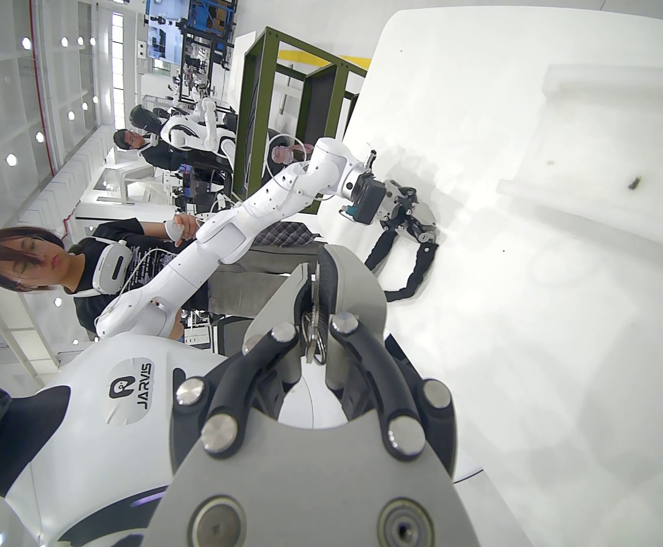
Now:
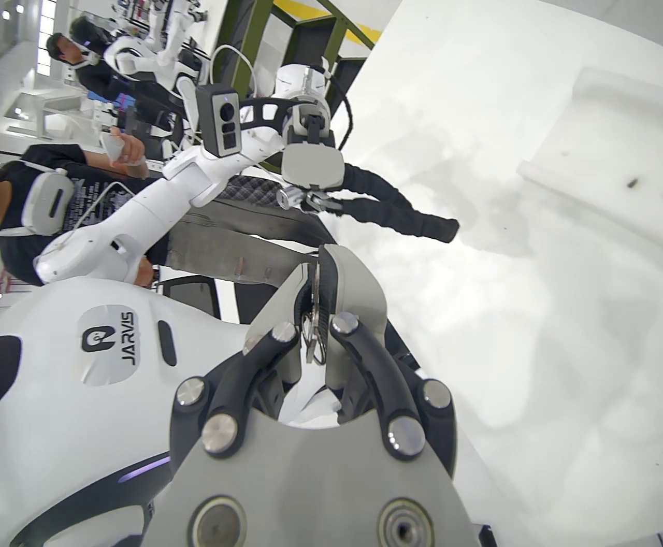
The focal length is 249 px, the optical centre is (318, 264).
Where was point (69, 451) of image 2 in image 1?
[93, 477]
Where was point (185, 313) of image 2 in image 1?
[200, 358]
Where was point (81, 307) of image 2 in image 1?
[114, 361]
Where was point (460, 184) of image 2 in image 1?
[450, 210]
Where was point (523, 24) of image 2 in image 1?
[488, 36]
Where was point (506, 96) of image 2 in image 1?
[481, 113]
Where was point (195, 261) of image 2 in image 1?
[232, 304]
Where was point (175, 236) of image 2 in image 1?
[213, 284]
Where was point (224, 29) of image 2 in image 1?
[244, 98]
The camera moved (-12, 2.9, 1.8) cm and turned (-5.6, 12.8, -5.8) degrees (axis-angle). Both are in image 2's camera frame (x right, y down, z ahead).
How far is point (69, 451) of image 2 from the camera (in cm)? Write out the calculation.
Same point in image 1: (93, 477)
Lens distortion: too large to triangulate
Depth by eye ≈ 20.4 cm
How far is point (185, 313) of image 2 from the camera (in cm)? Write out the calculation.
Same point in image 1: (200, 358)
Lens distortion: small
Corrected for the turn = (200, 358) rotated by (5.6, -12.8, 5.8) degrees = (119, 326)
Shift in x = 119 − 185 = -66 px
Pixels from centre = 119 − 318 = -199 px
Depth = (focal length × move right − pixels from centre × move ahead) ÷ shift = (249 × (-12) − (-199) × 1.8) ÷ (-66) = (-2988 − (-358.2)) ÷ (-66) = -2629.8 ÷ (-66) = 39.8 cm
